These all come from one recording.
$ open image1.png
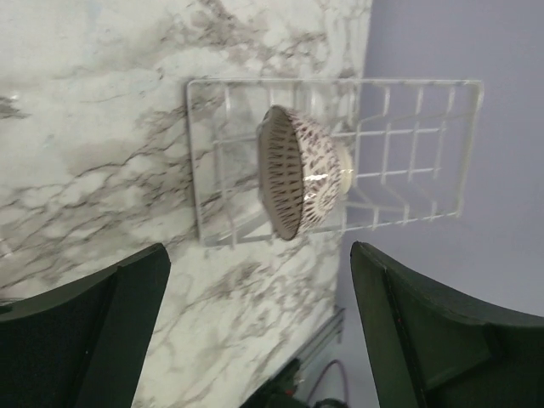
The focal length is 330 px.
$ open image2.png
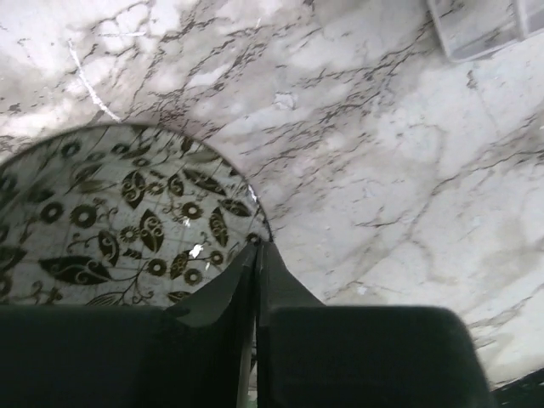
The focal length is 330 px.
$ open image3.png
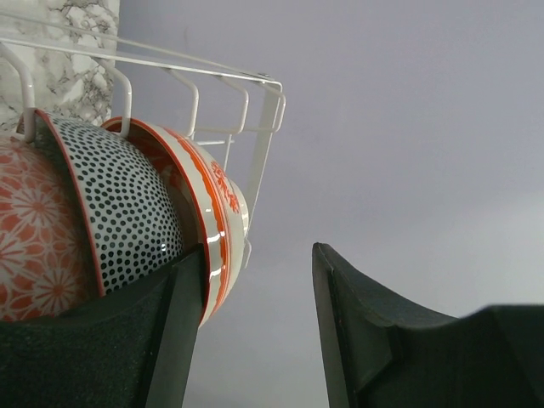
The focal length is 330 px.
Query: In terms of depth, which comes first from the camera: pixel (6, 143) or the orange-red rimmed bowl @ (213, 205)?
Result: Pixel (6, 143).
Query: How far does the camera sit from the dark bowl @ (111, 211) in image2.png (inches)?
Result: 6.3 in.
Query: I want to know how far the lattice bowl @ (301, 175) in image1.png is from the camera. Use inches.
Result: 9.4 in.
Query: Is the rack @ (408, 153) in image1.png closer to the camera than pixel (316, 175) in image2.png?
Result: No.
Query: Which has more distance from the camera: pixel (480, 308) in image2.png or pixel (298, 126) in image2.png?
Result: Pixel (480, 308) in image2.png.
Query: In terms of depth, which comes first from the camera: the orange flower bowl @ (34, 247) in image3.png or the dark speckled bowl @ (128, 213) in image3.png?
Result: The orange flower bowl.
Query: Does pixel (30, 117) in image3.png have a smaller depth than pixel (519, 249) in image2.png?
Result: Yes.
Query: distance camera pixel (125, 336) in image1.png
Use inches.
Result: 4.1 in.
